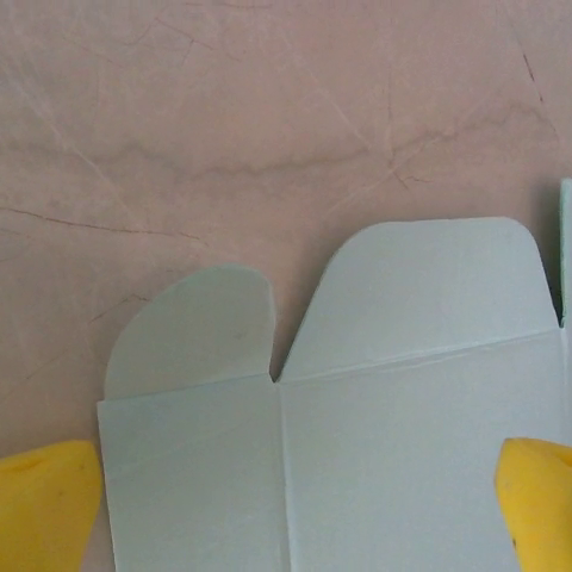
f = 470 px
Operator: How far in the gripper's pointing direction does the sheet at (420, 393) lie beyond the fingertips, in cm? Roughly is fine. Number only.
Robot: 4
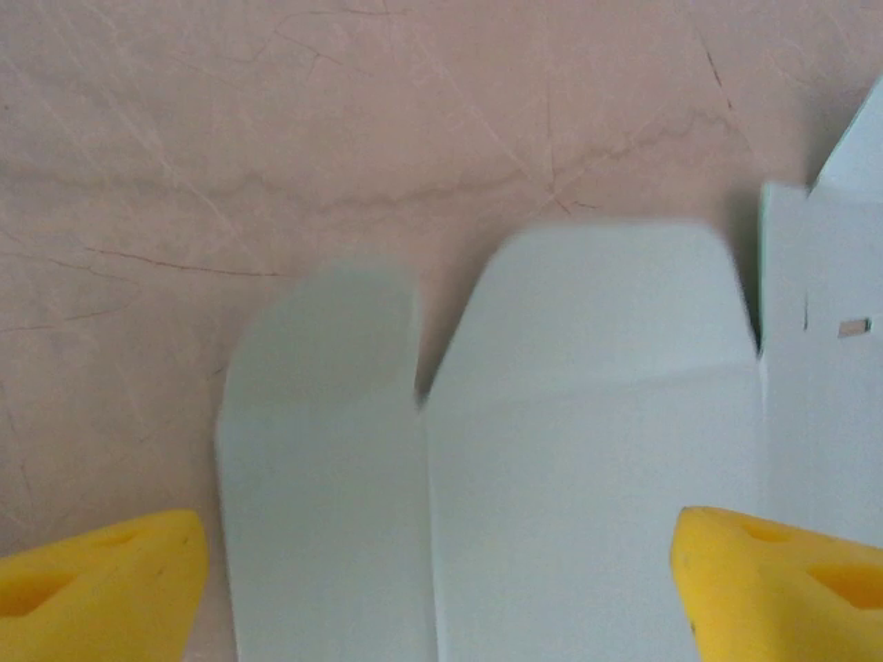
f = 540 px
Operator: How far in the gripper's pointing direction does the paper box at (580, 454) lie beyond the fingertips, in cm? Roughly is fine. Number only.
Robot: 4
